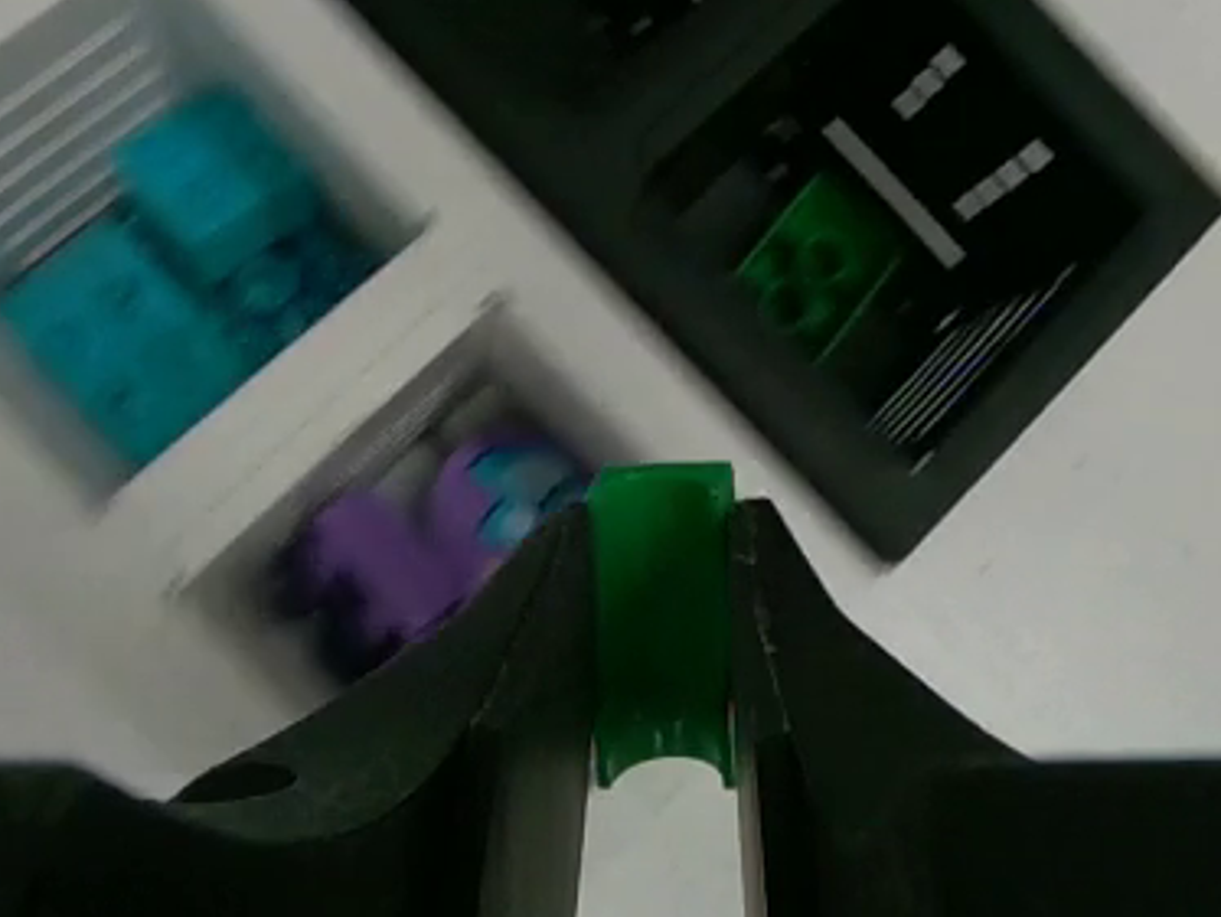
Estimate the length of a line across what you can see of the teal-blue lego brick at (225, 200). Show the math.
Physical size ~ 3.7 cm
Endpoints: (168, 111), (260, 253)
Apparent size = sqrt((260 - 168)**2 + (253 - 111)**2) = 169 px
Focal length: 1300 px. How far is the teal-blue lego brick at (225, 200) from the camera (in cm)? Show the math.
Distance from the camera = focal length * physical size / apparent size = 1300 * 3.7 / 169 = 28.5 cm
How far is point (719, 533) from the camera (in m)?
0.145
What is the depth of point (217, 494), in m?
0.217
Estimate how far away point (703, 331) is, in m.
0.239
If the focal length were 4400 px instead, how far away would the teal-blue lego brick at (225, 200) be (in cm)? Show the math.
Distance from the camera = focal length * physical size / apparent size = 4400 * 3.7 / 169 = 96.3 cm
